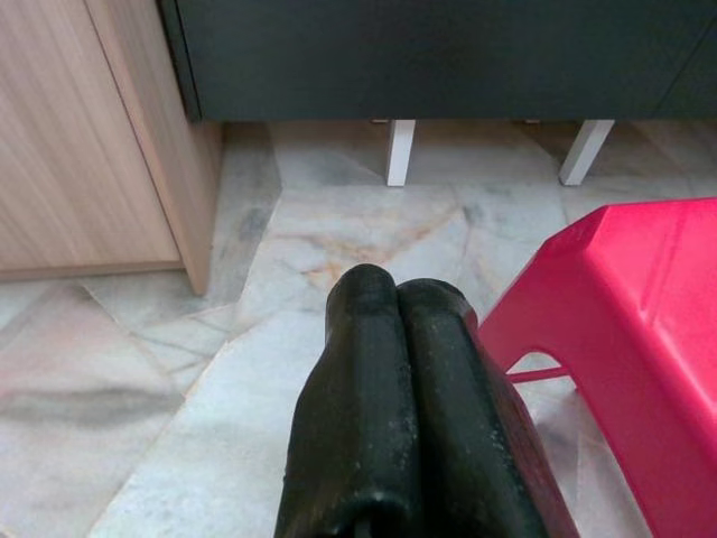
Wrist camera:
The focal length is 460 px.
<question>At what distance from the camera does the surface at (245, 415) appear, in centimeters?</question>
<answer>64 centimeters</answer>
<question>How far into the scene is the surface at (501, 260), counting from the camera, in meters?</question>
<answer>0.85 meters</answer>
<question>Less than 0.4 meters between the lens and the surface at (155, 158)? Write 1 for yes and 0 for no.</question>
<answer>0</answer>
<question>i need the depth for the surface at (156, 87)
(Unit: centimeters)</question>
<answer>54 centimeters</answer>
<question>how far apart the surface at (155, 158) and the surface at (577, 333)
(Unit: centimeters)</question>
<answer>49 centimeters</answer>
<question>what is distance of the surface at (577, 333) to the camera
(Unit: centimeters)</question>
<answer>27 centimeters</answer>
